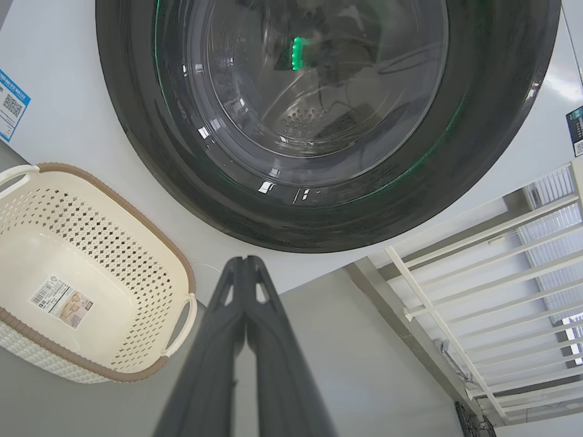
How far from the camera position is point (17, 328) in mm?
244

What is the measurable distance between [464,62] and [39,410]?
0.624 metres

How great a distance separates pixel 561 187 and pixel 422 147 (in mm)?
1179

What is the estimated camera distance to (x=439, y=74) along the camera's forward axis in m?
0.331

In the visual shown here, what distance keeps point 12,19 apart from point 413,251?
5.195ft

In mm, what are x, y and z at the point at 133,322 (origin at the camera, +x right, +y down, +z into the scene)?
(-259, 172, 456)

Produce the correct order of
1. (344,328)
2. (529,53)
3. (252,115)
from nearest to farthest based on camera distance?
1. (529,53)
2. (252,115)
3. (344,328)

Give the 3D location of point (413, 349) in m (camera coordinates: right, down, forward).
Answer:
(0.625, 0.681, 1.623)

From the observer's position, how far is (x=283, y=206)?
40.5 cm

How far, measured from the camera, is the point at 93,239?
444 millimetres

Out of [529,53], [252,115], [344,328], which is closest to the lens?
[529,53]

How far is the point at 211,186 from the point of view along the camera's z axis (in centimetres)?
38.5

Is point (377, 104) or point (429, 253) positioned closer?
point (377, 104)

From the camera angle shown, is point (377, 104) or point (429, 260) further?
point (429, 260)

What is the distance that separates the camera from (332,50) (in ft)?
1.125

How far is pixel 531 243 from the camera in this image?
128.4cm

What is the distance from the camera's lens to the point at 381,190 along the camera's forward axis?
0.379 meters

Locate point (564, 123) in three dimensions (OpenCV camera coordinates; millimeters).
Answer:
(300, -105, 348)

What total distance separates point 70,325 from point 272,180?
1.193ft

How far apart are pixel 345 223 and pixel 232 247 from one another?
7.92 inches

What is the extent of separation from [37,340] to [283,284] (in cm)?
36.7

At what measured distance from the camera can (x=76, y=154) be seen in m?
0.404

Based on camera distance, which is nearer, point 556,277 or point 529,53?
point 529,53
